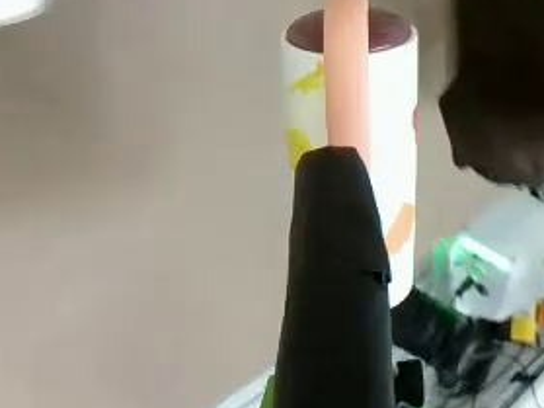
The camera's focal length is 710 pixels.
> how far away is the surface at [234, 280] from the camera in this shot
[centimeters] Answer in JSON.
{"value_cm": 47.6}
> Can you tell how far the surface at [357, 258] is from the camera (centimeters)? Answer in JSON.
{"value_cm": 13.2}
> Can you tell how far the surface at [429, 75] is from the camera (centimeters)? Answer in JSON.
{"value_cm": 54.3}
